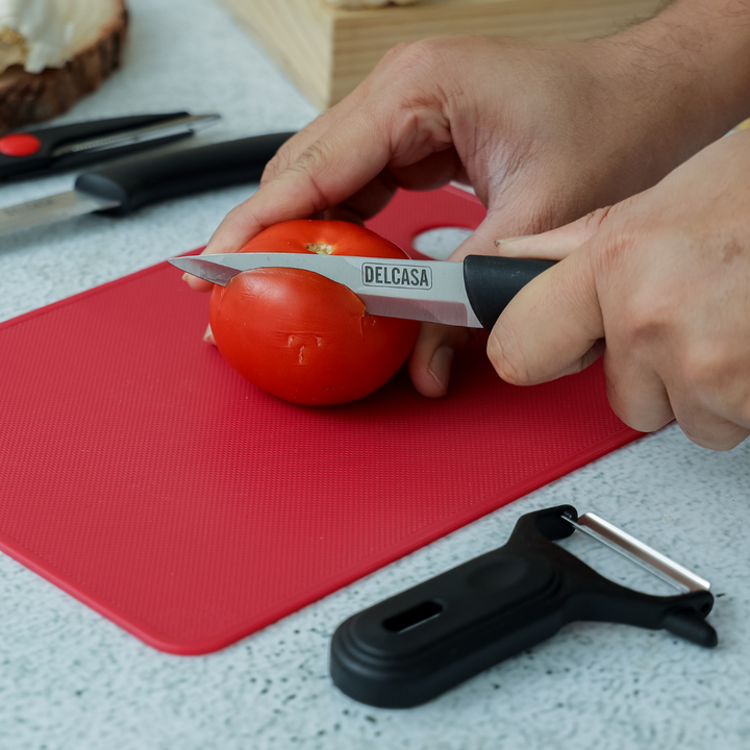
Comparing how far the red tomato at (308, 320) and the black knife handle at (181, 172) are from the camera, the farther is the black knife handle.
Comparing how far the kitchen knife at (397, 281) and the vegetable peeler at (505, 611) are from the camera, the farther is the kitchen knife.
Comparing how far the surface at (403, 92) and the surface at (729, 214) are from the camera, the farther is the surface at (403, 92).
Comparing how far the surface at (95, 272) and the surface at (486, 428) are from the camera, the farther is the surface at (95, 272).
